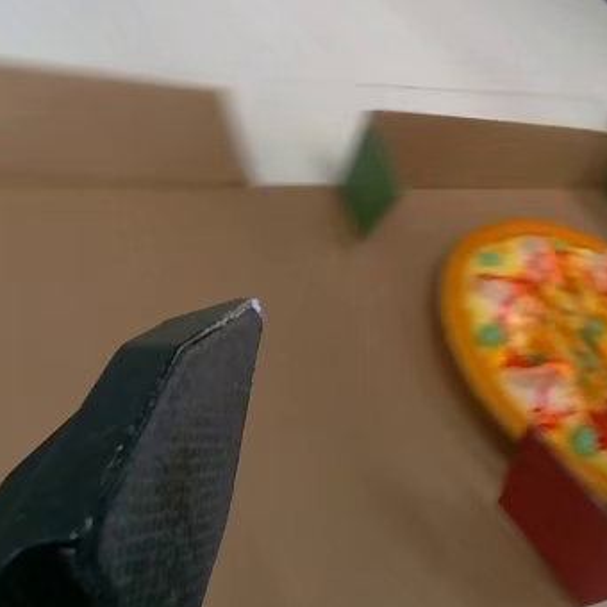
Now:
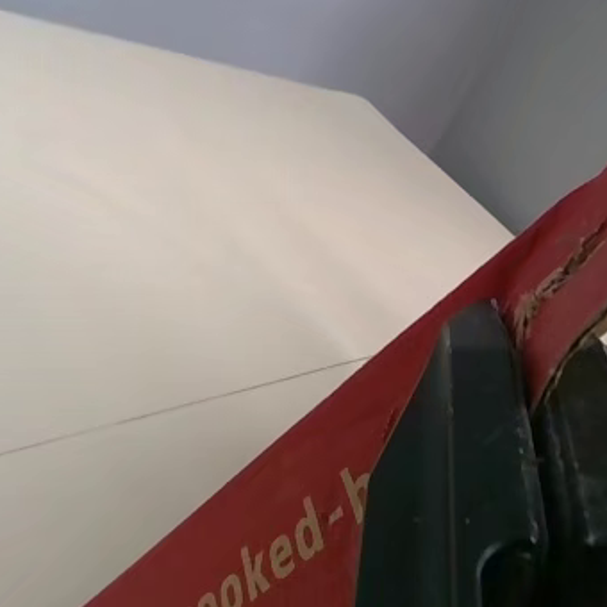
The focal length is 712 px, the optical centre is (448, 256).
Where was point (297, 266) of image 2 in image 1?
[447, 38]
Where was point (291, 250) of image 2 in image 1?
[444, 26]
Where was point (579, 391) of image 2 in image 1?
on the gripper
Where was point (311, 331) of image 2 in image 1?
[456, 81]
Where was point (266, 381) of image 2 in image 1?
[417, 102]
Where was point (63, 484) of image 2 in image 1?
[271, 122]
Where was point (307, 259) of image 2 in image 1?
[457, 35]
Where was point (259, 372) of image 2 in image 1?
[412, 96]
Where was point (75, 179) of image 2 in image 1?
out of view
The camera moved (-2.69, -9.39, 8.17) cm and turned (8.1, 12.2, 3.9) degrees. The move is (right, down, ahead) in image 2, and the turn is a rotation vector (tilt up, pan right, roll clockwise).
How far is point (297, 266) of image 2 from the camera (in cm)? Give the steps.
In image 1: (447, 38)
Lens distortion: small
Corrected for the turn = (447, 38) rotated by (-8.1, -12.2, -3.9) degrees = (284, 146)
Shift in y = 146 - 266 = -120 px
Pixels from centre = 146 - 256 = -110 px
Depth = (focal length * move down - pixels from centre * move ahead) / shift = (712 * (-9.39) - (-110) * 8.17) / (-120) = (-6685.68 - (-898.7)) / (-120) = -5786.98 / (-120) = 48.2 cm
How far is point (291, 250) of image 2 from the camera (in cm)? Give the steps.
In image 1: (444, 26)
Lens distortion: small
Corrected for the turn = (444, 26) rotated by (-8.1, -12.2, -3.9) degrees = (280, 135)
Shift in y = 135 - 250 = -115 px
Pixels from centre = 135 - 256 = -121 px
Depth = (focal length * move down - pixels from centre * move ahead) / shift = (712 * (-9.39) - (-121) * 8.17) / (-115) = (-6685.68 - (-988.57)) / (-115) = -5697.11 / (-115) = 49.5 cm
